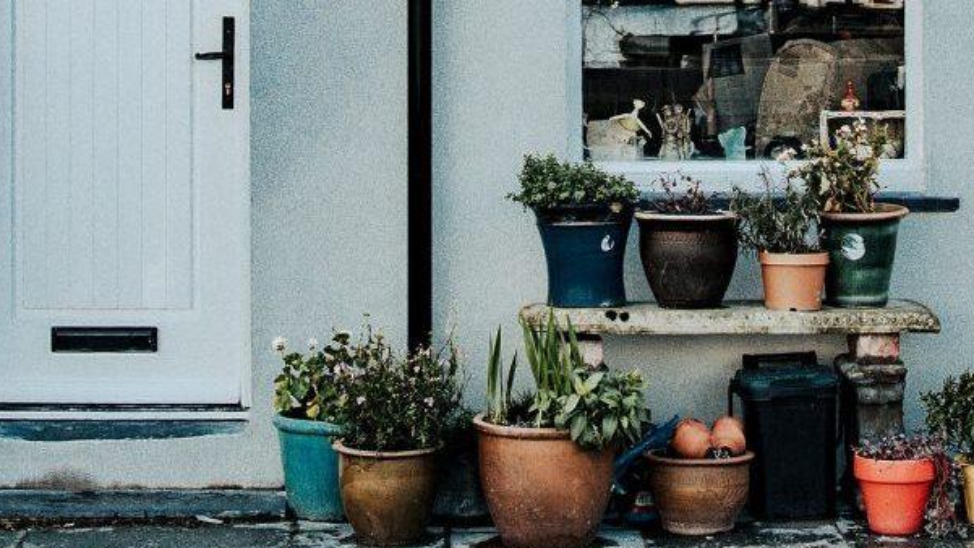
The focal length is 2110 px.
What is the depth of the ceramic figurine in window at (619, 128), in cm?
832.0
